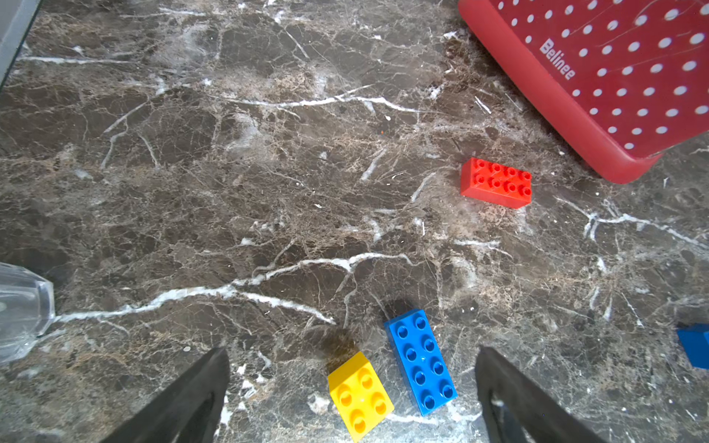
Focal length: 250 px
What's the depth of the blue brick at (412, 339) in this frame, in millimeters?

194 mm.

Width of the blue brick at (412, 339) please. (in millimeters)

34 mm.

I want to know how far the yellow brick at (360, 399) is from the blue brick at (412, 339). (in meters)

0.057 m.

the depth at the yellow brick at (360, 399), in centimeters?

16.1 cm.

